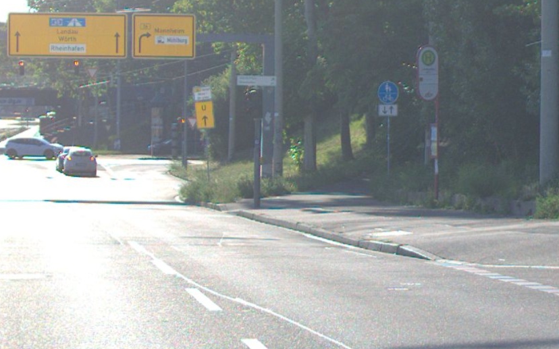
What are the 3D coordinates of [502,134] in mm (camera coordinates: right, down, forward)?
(5305, -942, 54923)

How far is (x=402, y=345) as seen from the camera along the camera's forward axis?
658 inches

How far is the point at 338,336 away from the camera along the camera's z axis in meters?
17.4

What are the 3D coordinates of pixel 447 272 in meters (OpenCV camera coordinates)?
(1.92, 1.11, 26.42)

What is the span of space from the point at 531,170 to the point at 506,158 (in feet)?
18.7

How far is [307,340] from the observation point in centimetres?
1703

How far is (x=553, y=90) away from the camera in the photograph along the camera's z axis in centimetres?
4485

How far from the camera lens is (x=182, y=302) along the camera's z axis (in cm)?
2124

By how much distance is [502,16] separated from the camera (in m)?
52.2

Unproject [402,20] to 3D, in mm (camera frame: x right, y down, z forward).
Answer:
(3536, -4394, 66436)

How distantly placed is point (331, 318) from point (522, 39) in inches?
1300

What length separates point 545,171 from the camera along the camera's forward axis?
159 ft

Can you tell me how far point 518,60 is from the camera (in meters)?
51.3

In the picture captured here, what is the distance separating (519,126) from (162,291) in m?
30.4

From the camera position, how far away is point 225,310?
2010 cm
